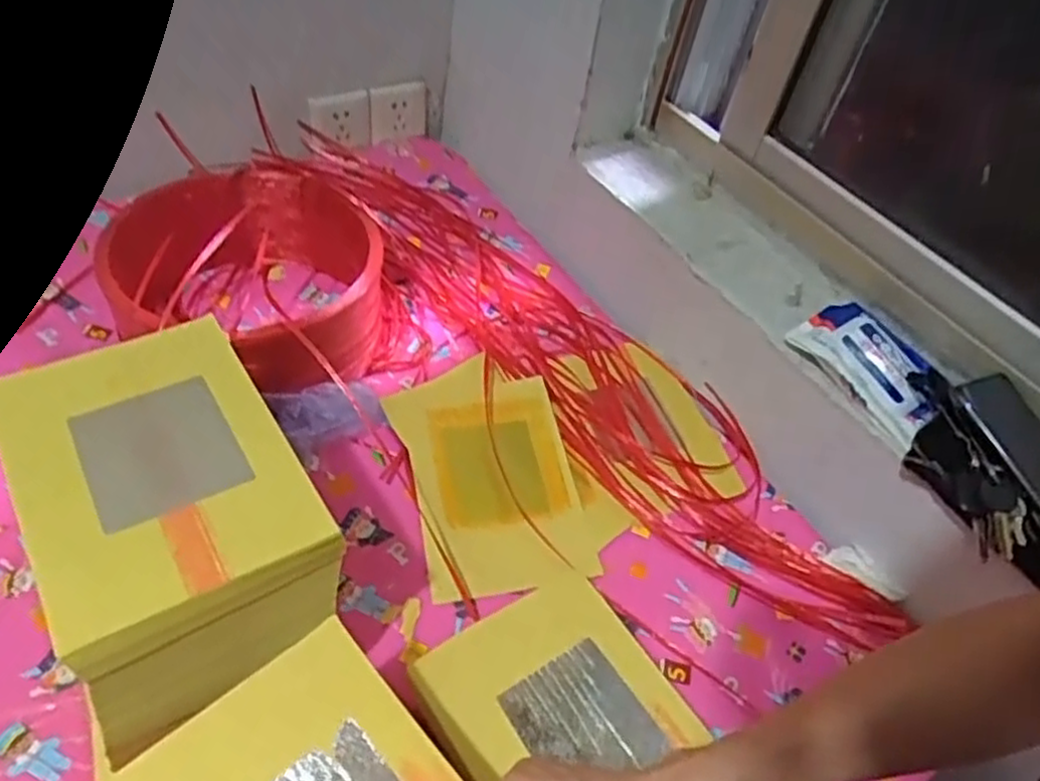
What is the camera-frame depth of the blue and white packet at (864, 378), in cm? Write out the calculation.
Edge pixels: (815, 313), (930, 419)
Real size across the line of sight ≈ 14.8 cm
Size in pixels = √((930 - 815)² + (419 - 313)²) = 156 px
Focal length ≈ 740 px
Distance from the camera = focal length × real size / size in pixels = 740 × 14.8 / 156 = 70.2 cm
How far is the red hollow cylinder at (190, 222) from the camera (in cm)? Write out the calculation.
Edge pixels: (95, 273), (383, 273)
Real size across the line of sight ≈ 30.2 cm
Size in pixels = 383 - 95 = 288 px
Distance from the camera = focal length × real size / size in pixels = 740 × 30.2 / 288 = 77.6 cm
